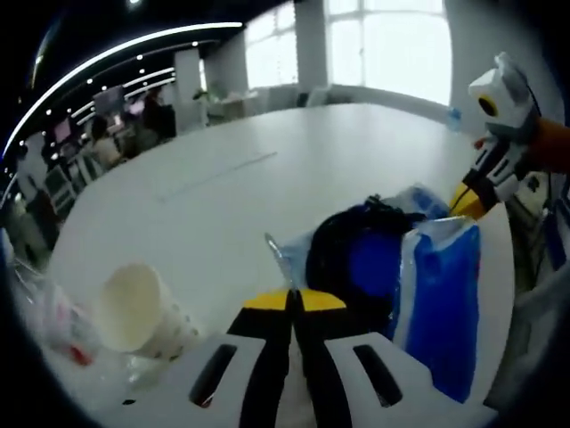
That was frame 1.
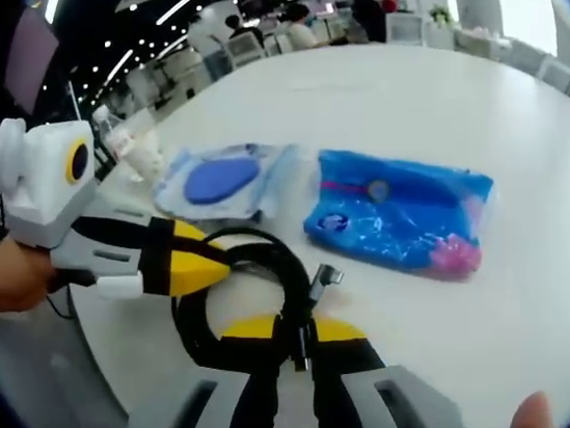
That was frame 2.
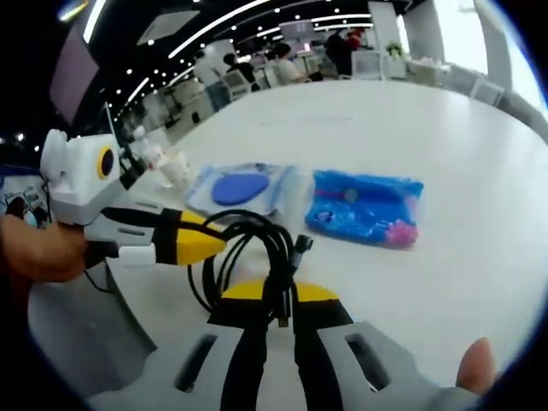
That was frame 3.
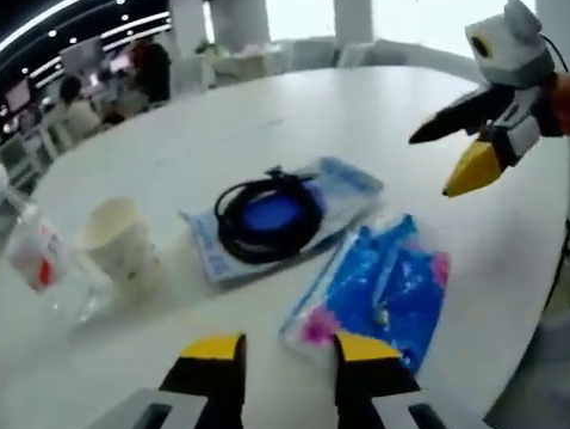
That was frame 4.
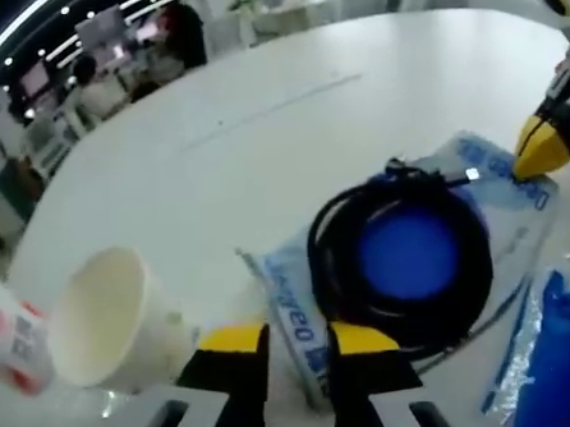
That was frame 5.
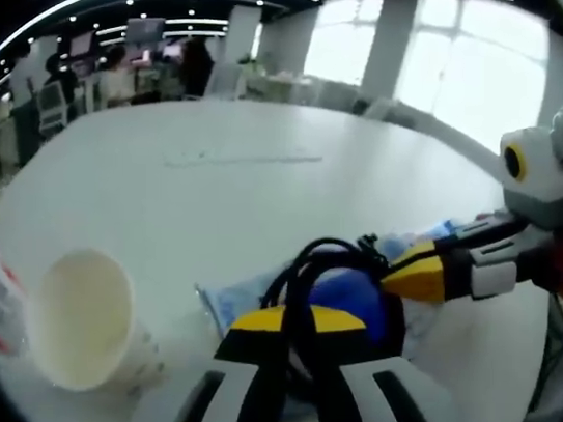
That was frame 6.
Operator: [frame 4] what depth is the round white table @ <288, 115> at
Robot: around 22.1 inches
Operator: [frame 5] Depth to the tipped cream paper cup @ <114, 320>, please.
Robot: around 3.5 inches
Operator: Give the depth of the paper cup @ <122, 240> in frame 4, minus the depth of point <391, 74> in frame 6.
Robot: -78.9 inches
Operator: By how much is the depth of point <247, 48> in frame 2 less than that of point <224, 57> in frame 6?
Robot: 77.9 inches
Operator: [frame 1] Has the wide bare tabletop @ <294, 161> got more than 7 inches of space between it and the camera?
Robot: yes
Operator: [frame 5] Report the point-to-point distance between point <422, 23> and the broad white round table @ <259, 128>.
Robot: around 31.3 inches
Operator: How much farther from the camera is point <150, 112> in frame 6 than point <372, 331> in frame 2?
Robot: 18.8 inches
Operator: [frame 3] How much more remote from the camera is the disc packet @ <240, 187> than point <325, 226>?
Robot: around 4.0 inches
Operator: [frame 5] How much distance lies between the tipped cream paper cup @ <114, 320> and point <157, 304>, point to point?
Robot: around 0.8 inches
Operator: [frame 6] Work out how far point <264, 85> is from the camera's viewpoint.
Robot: around 124.0 inches
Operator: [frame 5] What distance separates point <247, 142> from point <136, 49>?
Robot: around 124.4 inches
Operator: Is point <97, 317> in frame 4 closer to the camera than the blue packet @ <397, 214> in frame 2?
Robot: no
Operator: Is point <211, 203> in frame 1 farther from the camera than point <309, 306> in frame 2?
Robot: yes
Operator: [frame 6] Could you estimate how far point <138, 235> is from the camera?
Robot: around 7.7 inches
